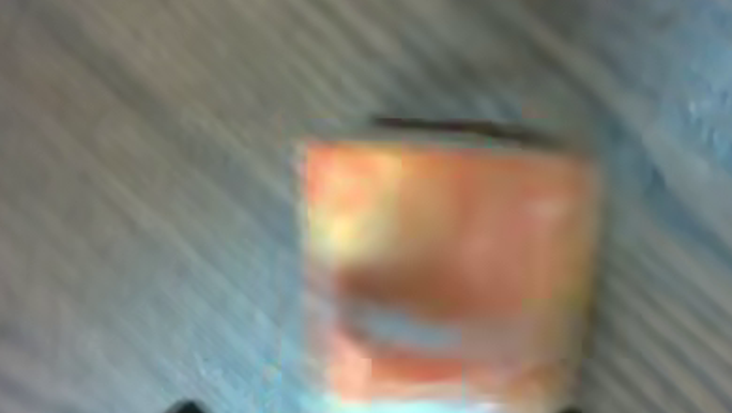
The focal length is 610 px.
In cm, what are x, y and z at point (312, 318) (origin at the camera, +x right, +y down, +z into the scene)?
(-1.4, 2.9, 15.9)

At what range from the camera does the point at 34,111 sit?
174 millimetres

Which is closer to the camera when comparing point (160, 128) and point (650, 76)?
point (650, 76)

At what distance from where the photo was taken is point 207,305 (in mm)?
168

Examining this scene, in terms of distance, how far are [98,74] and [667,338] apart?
0.513ft

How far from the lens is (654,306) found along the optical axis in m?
0.13

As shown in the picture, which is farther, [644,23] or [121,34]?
[121,34]

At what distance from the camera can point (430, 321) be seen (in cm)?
12.9

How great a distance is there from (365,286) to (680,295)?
6.9 cm

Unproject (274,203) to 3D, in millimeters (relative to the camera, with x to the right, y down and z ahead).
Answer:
(-23, -1, 156)

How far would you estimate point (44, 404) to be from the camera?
0.630 feet

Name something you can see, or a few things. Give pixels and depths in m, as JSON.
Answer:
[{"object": "small flat packet", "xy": [440, 310], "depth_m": 0.129}]

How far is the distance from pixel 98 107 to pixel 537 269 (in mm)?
122

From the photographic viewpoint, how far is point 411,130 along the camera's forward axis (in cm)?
14.2

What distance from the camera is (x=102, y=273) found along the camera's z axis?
176mm

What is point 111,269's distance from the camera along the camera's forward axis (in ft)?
0.57

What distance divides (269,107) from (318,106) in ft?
0.04

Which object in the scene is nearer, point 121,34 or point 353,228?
point 353,228
